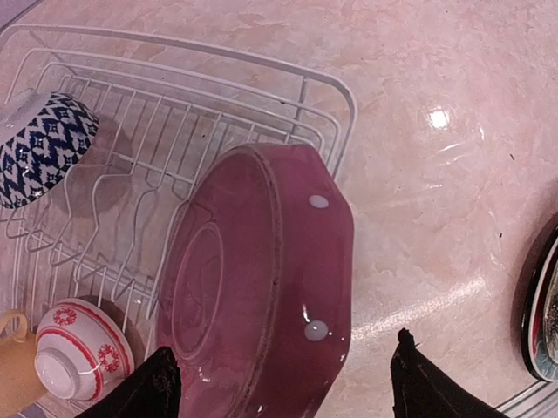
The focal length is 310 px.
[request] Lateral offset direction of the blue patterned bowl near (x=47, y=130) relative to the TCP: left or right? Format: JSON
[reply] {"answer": "left"}
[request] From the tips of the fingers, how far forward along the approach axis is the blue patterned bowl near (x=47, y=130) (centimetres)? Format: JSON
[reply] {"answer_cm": 11.6}
